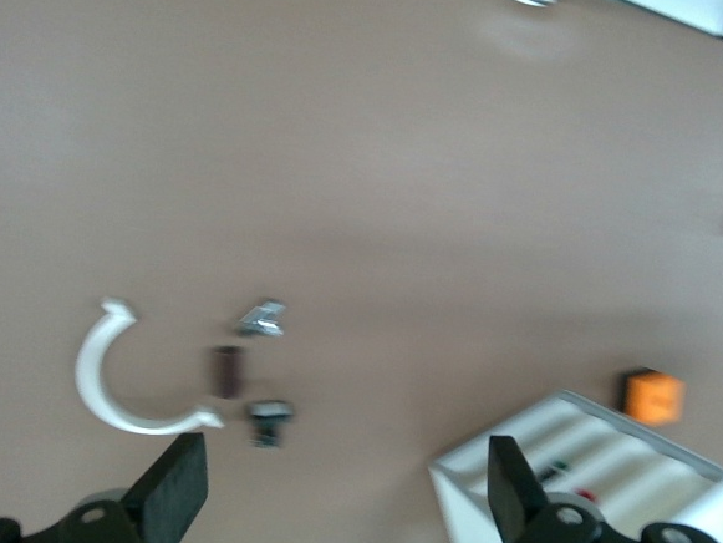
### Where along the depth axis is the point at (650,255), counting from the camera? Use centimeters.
Approximately 86.1 cm

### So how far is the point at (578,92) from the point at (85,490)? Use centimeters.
Approximately 87.8 cm

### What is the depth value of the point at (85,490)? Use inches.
Approximately 23.2 in

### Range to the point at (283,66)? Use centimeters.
Approximately 58.1 cm

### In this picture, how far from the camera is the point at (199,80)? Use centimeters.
Approximately 55.2 cm

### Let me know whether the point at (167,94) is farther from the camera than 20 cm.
Yep

